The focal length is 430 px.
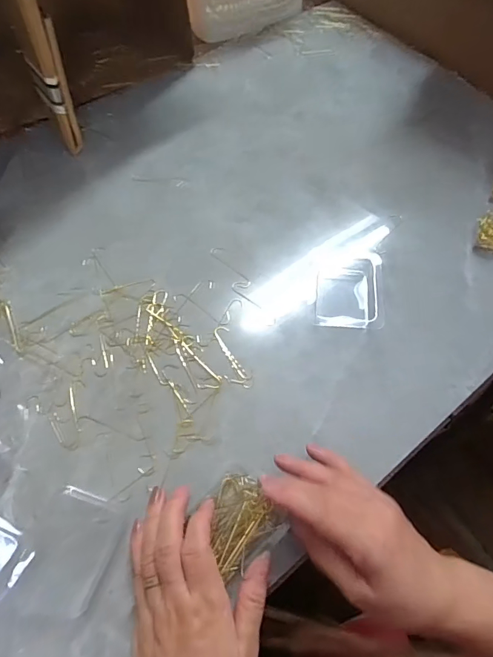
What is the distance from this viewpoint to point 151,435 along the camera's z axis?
380 millimetres

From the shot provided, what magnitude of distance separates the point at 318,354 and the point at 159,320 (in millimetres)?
161

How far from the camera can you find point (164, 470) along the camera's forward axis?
0.366 m

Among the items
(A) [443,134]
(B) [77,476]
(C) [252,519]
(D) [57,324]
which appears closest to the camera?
(C) [252,519]

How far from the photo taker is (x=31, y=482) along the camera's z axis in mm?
372

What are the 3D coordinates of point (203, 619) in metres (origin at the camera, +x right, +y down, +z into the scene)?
(-0.026, 0.187, 0.276)

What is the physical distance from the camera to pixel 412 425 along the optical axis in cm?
37.2

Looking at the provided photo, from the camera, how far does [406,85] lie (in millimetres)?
614

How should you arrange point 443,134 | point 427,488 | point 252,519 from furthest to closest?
point 427,488
point 443,134
point 252,519

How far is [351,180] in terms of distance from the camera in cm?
52.1

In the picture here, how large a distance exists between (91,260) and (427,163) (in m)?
0.425

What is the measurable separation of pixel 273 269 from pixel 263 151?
0.188m

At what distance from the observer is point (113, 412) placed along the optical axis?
0.393 metres

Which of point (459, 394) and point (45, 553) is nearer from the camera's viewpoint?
point (45, 553)

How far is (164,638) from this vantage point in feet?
0.917

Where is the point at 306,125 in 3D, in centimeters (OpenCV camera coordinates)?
(8.4, -27.7, 57.4)

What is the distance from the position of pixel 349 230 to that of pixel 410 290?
101 mm

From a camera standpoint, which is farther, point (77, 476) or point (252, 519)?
point (77, 476)

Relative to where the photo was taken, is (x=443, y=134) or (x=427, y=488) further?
(x=427, y=488)

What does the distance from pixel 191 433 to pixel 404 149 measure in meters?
0.445

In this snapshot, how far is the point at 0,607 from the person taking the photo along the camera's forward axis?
0.330 metres

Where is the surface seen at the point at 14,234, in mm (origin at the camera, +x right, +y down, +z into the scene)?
(-258, -106, 500)

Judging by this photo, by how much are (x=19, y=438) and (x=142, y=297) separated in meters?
0.168
